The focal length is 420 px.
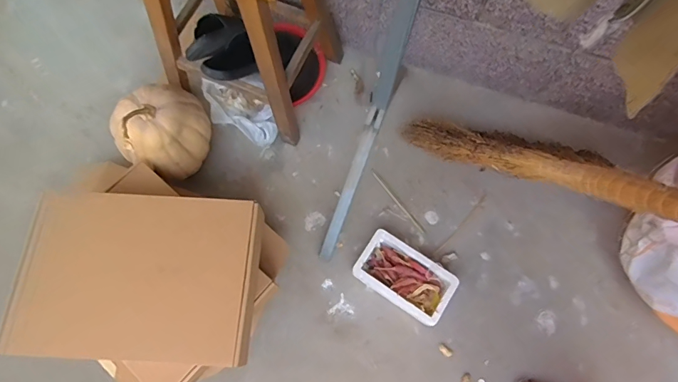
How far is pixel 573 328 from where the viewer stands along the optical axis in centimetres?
87.1

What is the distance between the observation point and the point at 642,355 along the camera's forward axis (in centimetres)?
84.9

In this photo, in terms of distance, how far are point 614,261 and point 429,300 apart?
0.433 m

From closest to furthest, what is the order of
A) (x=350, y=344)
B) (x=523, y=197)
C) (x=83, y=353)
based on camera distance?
(x=83, y=353), (x=350, y=344), (x=523, y=197)

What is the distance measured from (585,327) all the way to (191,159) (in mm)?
892

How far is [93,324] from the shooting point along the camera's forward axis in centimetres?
62.6

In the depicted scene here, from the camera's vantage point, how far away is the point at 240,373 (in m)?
0.815

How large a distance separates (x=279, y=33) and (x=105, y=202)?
539mm

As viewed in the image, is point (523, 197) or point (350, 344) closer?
point (350, 344)

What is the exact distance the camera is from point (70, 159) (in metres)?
0.957

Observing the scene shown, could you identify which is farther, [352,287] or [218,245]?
[352,287]

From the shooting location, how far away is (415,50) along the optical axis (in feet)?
3.290

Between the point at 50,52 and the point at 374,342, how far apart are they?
104.8cm

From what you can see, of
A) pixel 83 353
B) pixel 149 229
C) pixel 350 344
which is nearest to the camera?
pixel 83 353

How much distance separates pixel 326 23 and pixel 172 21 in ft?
1.022

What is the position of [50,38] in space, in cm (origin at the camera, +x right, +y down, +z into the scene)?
(-72.3, -38.1, 104.7)

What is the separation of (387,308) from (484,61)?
0.586m

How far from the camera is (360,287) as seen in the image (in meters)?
0.888

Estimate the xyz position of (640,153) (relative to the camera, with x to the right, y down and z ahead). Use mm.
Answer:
(752, -93, 1040)

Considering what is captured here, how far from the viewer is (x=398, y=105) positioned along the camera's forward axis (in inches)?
48.24

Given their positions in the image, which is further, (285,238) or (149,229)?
(285,238)

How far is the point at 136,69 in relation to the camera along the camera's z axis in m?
1.029

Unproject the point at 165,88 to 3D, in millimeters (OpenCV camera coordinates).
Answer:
(-327, -194, 787)
